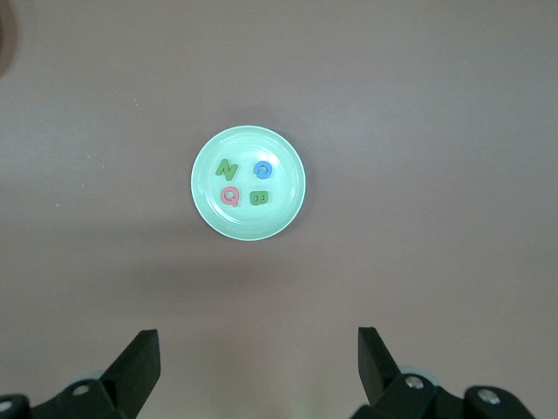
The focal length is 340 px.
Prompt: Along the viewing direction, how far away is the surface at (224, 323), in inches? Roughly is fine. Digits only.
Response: 25

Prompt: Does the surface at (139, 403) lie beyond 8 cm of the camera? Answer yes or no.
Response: Yes

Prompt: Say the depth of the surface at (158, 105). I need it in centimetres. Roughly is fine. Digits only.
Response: 59

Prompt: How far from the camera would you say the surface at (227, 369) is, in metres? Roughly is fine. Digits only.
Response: 0.65

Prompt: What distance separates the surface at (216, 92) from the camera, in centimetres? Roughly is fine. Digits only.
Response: 59

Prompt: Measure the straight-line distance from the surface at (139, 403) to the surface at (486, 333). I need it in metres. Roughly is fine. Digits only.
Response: 0.70

